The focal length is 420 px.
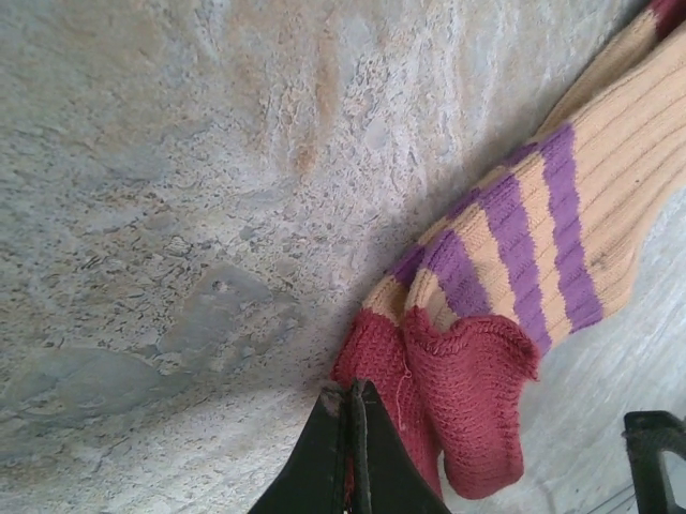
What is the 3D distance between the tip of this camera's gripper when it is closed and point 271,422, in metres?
0.02

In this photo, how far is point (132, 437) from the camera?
0.273 ft

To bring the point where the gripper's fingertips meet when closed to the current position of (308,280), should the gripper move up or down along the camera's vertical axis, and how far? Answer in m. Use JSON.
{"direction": "up", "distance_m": 0.028}

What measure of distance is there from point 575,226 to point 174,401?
0.400 feet

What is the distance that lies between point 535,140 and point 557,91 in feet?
0.06

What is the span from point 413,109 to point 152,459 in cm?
9.3

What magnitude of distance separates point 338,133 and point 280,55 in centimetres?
1.8

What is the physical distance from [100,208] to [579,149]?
116 millimetres

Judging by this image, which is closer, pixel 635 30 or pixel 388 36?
pixel 388 36

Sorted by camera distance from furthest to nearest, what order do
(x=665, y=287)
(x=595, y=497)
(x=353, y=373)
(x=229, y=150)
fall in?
(x=595, y=497), (x=665, y=287), (x=353, y=373), (x=229, y=150)

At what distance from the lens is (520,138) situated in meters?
0.12

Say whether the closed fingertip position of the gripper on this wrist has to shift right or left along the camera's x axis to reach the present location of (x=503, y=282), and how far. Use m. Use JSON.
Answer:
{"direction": "right", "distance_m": 0.045}

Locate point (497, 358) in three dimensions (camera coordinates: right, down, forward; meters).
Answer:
(0.040, 0.026, 0.108)

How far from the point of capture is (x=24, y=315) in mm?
64

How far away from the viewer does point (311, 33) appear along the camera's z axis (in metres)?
0.07

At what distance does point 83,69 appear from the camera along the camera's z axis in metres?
0.06

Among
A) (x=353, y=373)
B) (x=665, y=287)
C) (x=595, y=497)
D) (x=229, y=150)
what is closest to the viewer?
(x=229, y=150)

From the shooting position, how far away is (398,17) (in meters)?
0.08

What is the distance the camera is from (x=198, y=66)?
0.06m

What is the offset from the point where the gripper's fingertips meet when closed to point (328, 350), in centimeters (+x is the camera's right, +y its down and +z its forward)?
(-0.5, -1.0, 1.0)

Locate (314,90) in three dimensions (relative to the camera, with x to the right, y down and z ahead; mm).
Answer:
(-5, -31, 76)

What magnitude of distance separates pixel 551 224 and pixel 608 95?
0.04 meters

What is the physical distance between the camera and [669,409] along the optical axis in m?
0.42

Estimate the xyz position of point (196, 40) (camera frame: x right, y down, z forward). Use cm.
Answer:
(-2.2, -3.3, 6.3)

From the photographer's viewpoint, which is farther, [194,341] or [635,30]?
[635,30]

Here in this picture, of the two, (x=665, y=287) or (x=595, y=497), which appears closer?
(x=665, y=287)

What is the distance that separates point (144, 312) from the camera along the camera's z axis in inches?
2.94
